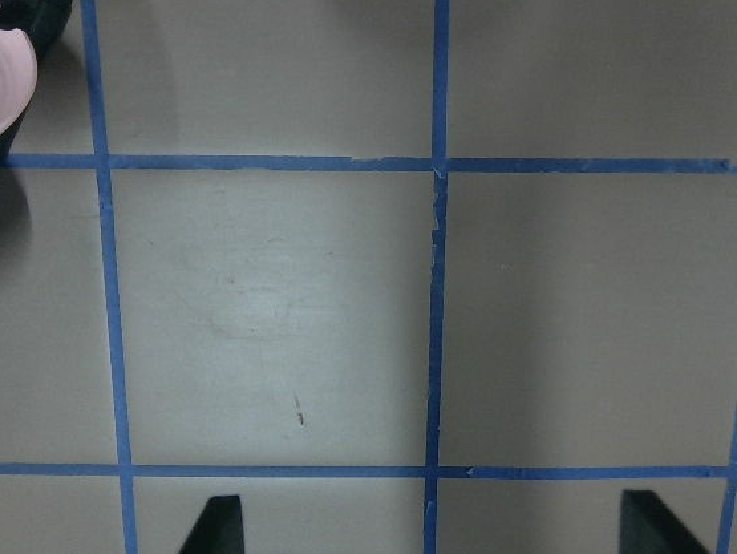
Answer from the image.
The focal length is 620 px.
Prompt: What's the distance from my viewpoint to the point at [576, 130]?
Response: Estimated at 17.1 inches.

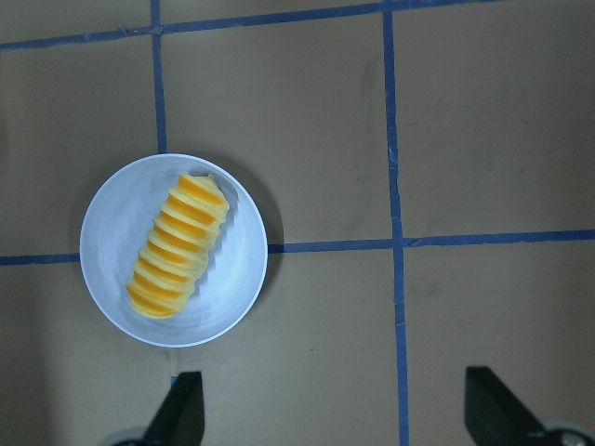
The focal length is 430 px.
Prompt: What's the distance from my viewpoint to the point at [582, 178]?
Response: Estimated at 16.8 inches.

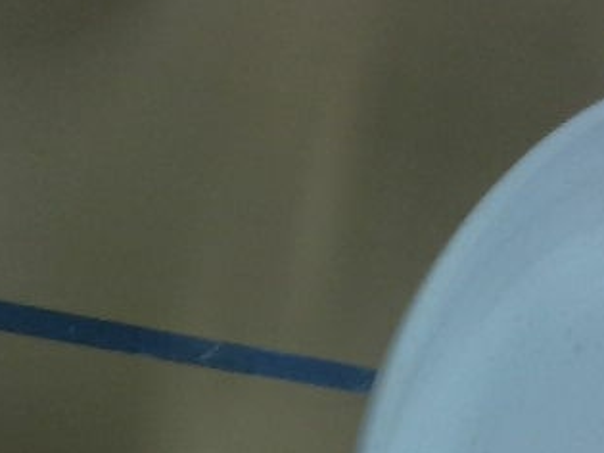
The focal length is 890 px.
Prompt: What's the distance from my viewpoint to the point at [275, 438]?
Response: Estimated at 12.7 inches.

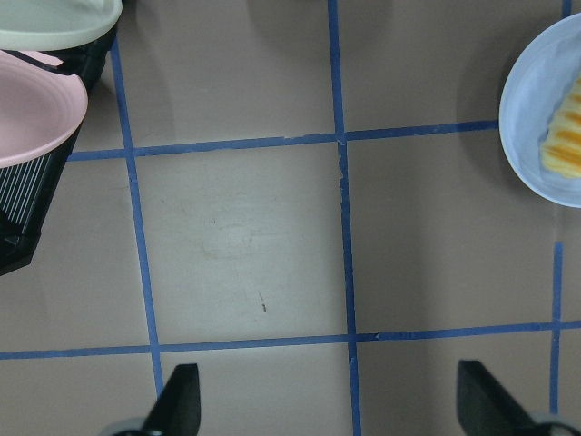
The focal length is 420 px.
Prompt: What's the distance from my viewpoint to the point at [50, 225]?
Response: Estimated at 19.5 inches.

